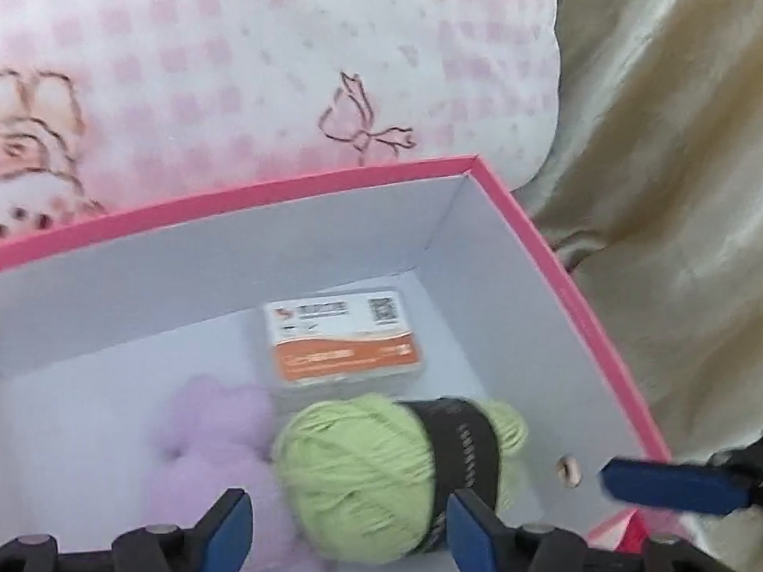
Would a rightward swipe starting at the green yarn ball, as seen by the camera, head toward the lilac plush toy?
no

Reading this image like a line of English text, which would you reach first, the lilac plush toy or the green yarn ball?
the lilac plush toy

